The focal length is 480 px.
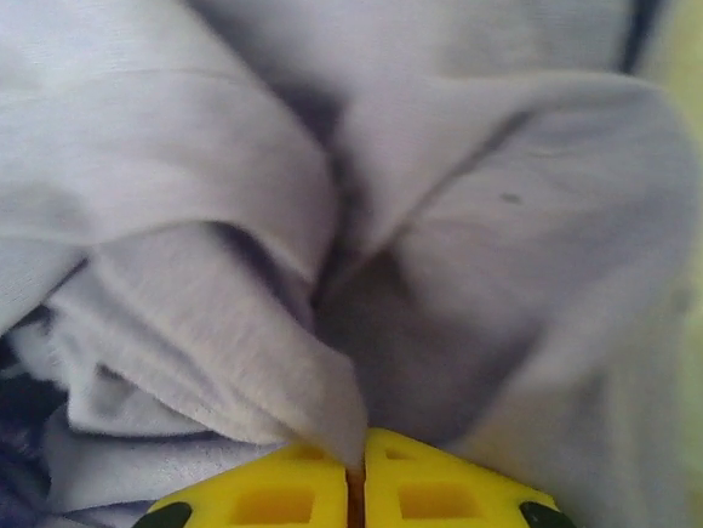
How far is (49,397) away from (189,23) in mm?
89

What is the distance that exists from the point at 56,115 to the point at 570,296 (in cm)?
9.0

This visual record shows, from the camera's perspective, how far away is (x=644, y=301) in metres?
0.07

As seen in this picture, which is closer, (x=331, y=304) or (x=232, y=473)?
(x=232, y=473)

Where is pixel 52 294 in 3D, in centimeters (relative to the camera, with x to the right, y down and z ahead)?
(-5.3, 0.5, 8.4)

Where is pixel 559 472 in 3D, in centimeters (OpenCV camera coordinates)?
(3.3, 3.3, 7.5)

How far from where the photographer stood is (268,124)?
0.08 m

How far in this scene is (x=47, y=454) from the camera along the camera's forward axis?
11.0 cm

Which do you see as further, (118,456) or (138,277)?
(118,456)

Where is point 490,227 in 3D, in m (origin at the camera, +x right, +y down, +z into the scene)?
(0.024, -0.006, 0.082)

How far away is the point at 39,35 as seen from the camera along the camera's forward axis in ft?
0.26

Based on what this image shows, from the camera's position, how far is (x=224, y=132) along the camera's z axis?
74 mm

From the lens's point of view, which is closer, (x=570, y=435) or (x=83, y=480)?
(x=570, y=435)

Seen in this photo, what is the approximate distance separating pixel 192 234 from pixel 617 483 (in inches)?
3.15

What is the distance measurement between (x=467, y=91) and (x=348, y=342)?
2.00 inches

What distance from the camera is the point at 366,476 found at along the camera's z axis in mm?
72

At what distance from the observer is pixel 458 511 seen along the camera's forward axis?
0.228ft

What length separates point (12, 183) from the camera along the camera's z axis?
0.255 ft

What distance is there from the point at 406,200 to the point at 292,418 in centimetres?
4.1

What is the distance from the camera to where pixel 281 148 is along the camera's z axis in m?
0.08

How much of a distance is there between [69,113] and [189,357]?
0.04 meters
